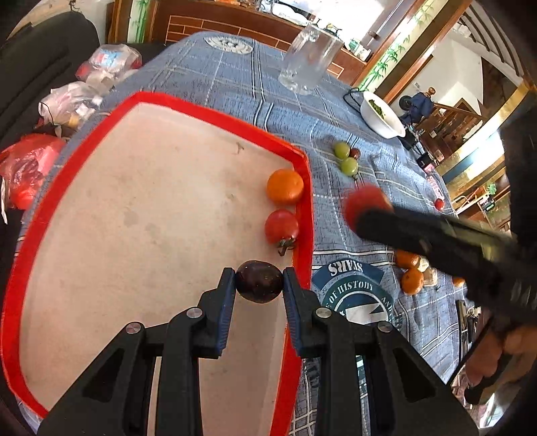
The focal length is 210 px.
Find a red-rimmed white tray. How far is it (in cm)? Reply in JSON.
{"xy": [159, 202], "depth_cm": 15.3}
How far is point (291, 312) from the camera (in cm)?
8.7
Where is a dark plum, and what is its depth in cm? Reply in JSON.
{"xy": [258, 280], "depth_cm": 10.5}
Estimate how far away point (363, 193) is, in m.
0.104
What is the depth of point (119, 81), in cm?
51.4
